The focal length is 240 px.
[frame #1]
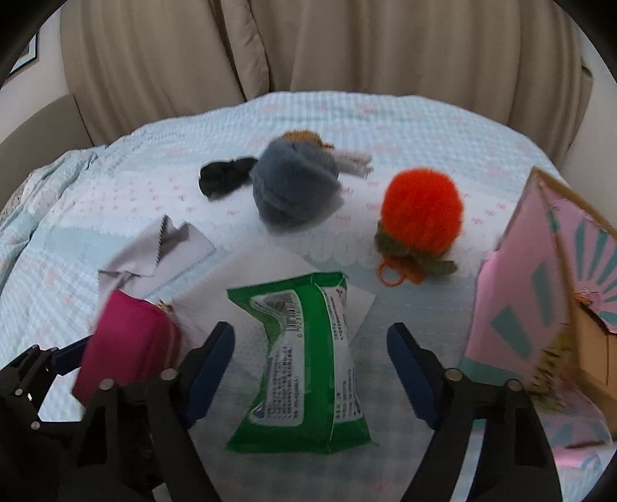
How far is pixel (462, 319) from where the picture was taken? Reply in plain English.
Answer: The camera is 14.0 centimetres from pixel (462, 319).
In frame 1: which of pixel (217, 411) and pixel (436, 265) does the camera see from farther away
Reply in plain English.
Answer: I think pixel (436, 265).
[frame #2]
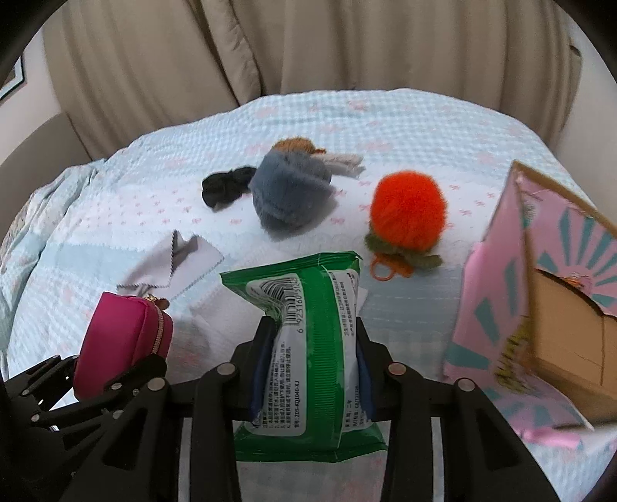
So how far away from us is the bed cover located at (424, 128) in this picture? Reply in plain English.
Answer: It's 33.3 centimetres away.
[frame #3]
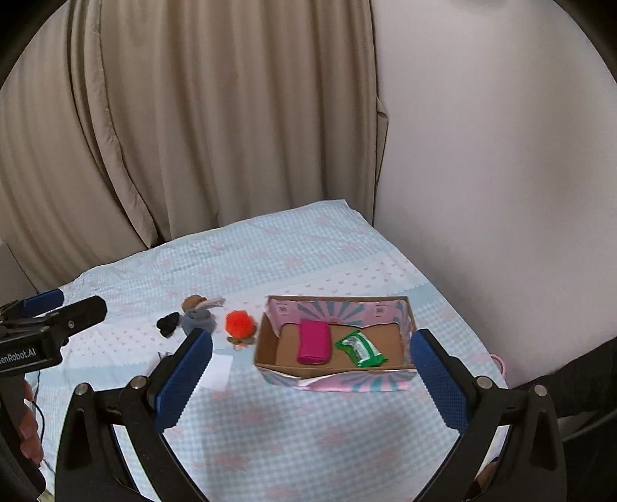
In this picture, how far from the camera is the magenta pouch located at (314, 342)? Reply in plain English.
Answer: It's 47.2 centimetres away.
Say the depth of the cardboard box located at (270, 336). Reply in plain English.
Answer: I'd estimate 49.1 centimetres.
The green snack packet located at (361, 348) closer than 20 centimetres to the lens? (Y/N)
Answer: N
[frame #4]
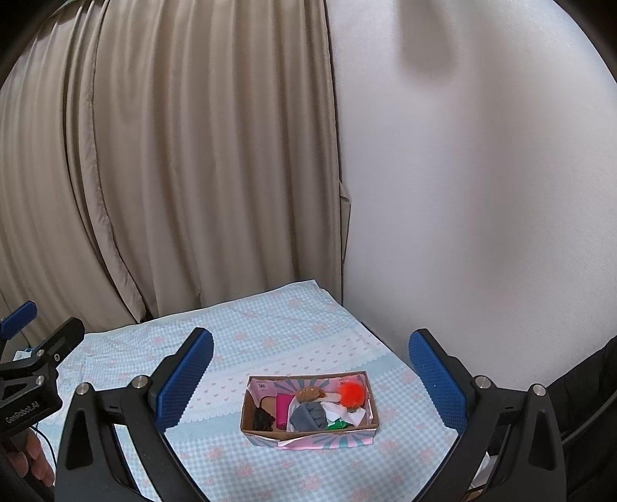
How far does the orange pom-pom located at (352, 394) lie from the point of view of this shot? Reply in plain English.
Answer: 52.3 centimetres.
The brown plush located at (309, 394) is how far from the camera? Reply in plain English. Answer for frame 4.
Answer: 53.3 centimetres or so.
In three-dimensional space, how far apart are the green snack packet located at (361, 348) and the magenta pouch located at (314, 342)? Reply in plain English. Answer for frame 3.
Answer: 9.7 centimetres
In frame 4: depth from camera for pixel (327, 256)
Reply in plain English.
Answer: It's about 119.8 centimetres away.
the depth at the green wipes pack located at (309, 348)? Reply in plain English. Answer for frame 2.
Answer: Around 9.0 centimetres.
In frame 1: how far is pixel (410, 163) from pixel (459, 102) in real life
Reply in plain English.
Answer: roughly 48.7 centimetres
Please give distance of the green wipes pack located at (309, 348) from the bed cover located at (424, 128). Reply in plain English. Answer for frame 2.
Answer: Around 42.3 centimetres, point to point.
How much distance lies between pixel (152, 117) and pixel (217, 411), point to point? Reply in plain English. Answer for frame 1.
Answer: 98.5 centimetres
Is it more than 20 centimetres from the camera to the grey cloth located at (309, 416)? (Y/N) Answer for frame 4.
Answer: Y
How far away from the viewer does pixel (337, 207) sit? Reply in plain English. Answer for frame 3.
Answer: Its depth is about 91.9 centimetres.
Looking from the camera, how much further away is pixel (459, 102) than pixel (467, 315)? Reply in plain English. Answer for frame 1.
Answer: About 31.6 centimetres.
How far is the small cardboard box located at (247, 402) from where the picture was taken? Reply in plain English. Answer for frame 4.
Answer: It's about 49.9 centimetres away.
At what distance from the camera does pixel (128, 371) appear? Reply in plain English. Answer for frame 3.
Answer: It's roughly 45.1 centimetres from the lens.
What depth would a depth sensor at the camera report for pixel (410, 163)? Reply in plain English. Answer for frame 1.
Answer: 27.7 centimetres from the camera.
